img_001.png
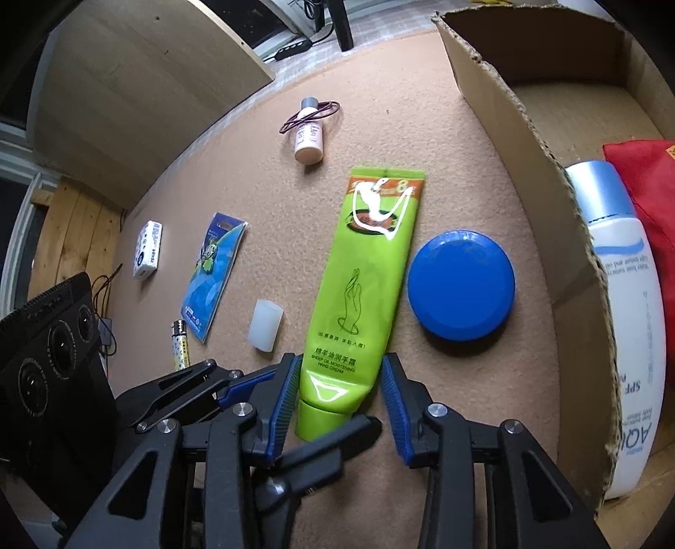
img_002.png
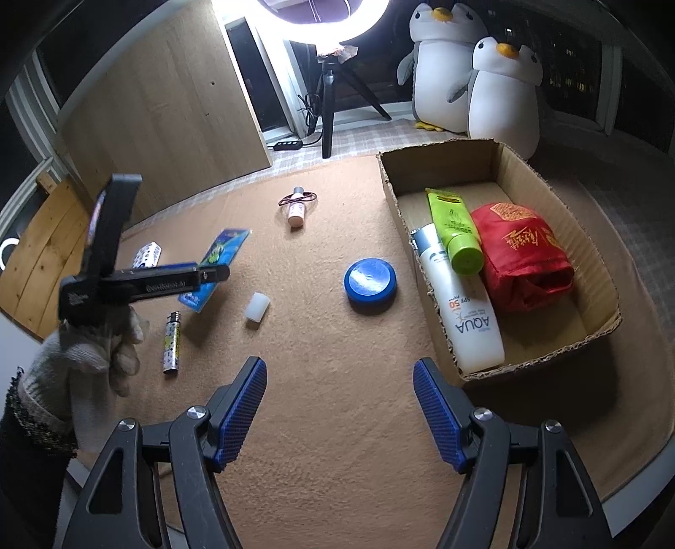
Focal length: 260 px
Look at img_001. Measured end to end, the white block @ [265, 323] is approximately 33 mm.
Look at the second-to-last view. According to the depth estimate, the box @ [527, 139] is 58 mm from the camera.
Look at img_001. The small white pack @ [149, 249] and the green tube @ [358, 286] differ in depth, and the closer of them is the green tube.
